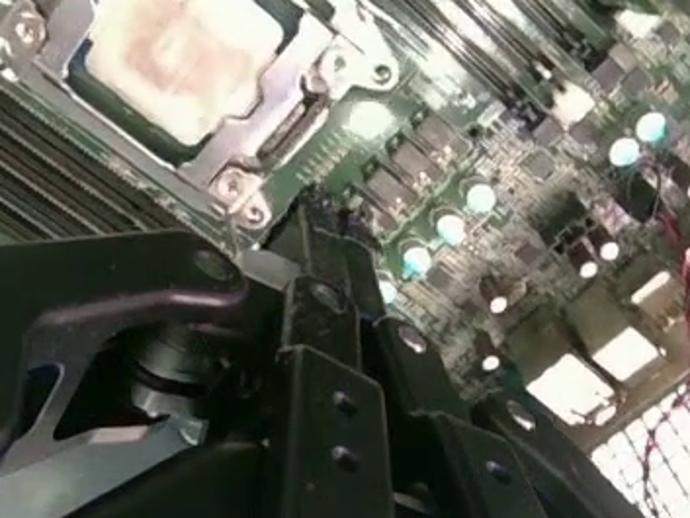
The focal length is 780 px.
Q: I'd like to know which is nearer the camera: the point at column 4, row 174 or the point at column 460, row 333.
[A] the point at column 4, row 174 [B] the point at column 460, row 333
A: [A]
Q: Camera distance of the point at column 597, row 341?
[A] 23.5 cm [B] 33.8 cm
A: [A]
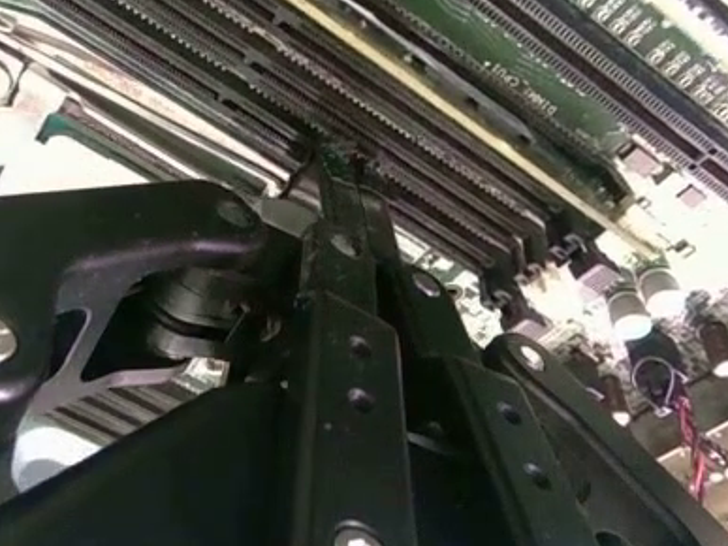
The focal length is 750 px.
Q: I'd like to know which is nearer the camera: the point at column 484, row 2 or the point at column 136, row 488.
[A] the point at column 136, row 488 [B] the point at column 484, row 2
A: [A]
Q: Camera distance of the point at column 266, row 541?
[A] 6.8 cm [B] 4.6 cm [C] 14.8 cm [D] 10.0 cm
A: [A]
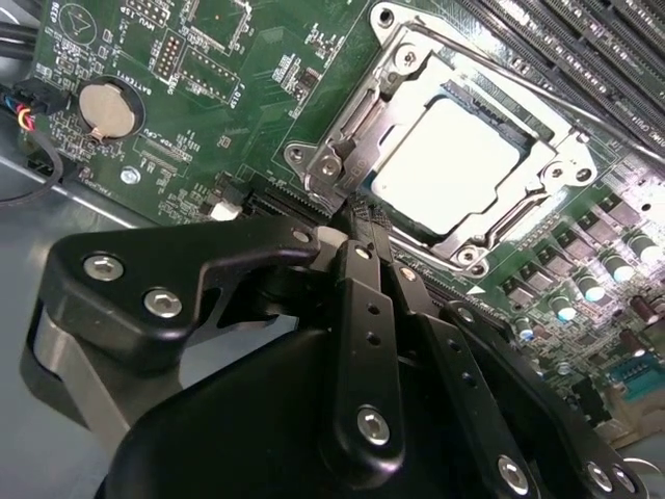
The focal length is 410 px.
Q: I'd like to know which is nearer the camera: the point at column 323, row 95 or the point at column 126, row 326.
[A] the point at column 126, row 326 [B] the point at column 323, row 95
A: [A]
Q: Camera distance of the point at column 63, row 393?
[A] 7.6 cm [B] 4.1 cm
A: [A]
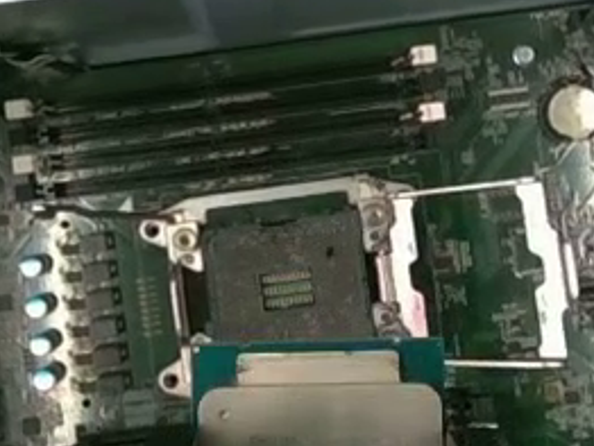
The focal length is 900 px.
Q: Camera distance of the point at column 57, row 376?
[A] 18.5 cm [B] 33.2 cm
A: [B]
